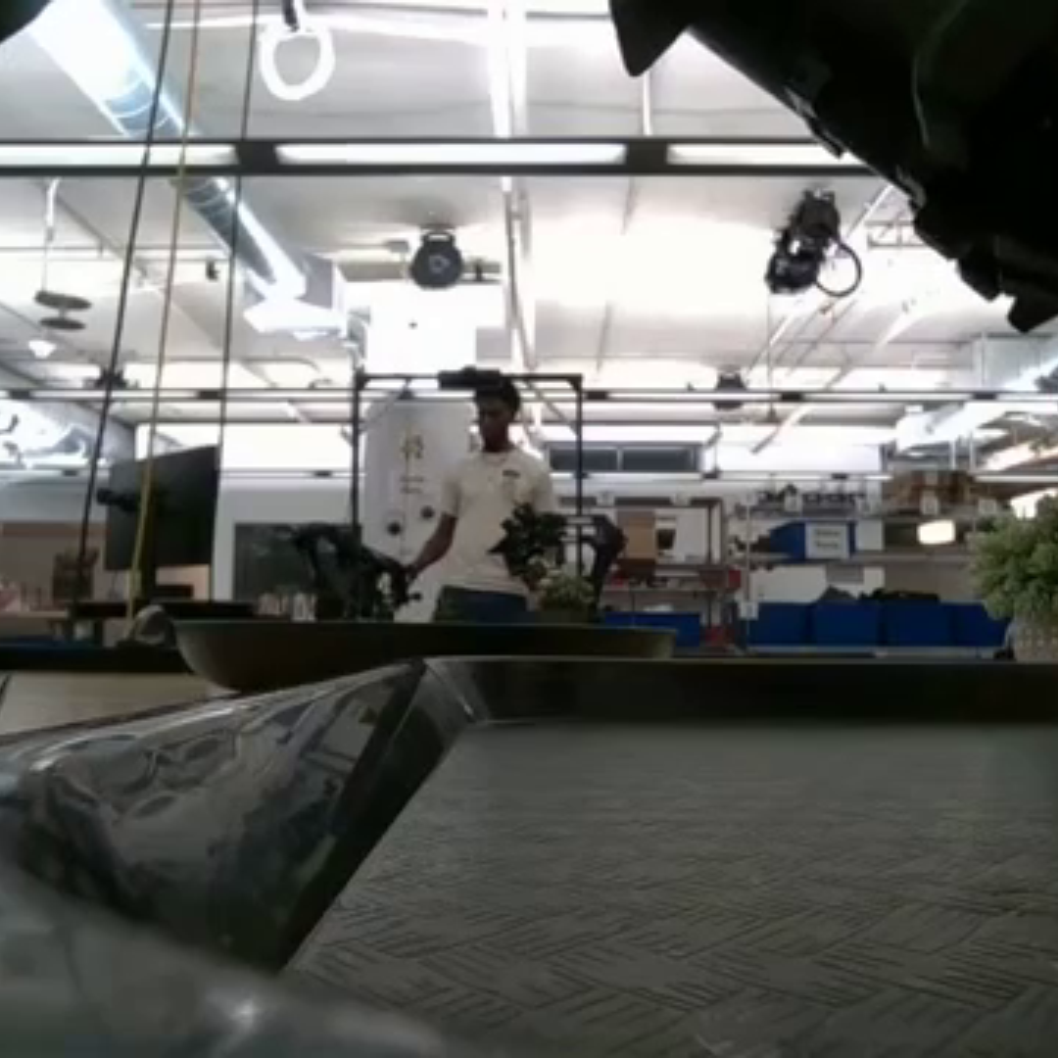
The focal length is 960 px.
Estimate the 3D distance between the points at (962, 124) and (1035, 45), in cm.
1.8
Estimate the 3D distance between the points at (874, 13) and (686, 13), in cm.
6.5
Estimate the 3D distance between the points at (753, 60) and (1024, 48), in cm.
12.0
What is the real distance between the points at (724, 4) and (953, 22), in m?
0.11
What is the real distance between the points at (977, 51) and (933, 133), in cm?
1.7
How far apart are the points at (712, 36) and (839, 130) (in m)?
0.05
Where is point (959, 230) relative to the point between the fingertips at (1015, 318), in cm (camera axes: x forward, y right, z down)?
-19.2, -11.5, 1.2
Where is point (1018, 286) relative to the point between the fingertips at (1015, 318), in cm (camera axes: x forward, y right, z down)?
-22.6, -11.2, 3.9
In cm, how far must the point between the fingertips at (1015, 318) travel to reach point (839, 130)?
29.0
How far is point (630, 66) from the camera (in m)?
0.32
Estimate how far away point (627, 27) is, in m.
0.30
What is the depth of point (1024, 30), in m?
0.19
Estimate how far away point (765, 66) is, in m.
0.29
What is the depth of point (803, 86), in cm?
27.8
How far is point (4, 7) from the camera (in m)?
0.38
